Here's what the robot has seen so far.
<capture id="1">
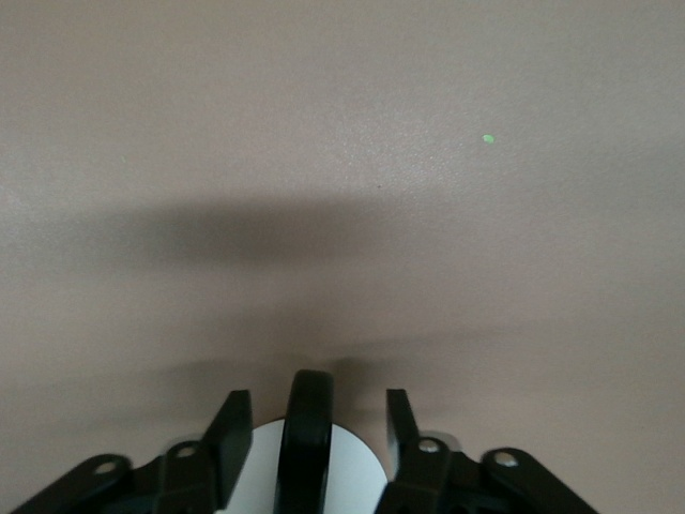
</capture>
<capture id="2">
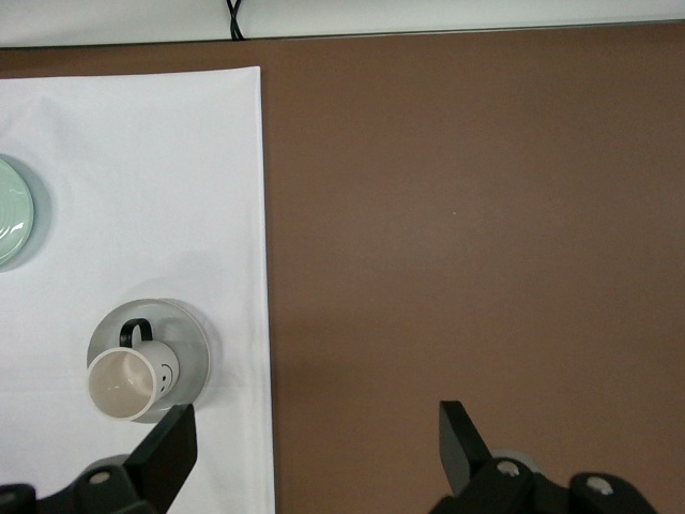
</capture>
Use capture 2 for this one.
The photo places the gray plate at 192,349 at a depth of 0.616 metres.
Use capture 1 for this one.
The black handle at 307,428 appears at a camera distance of 0.147 metres.
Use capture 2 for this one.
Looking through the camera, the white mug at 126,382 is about 0.617 metres away.
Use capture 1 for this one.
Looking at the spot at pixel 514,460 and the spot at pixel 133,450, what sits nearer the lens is the spot at pixel 514,460.
